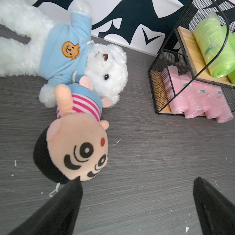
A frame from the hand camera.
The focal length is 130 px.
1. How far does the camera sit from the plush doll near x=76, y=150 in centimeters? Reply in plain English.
The plush doll near x=76, y=150 appears at a camera distance of 18.2 centimetres.
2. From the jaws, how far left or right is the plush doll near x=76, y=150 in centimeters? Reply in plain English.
The sideways correction needed to align the end effector with the plush doll near x=76, y=150 is 8.2 centimetres to the left.
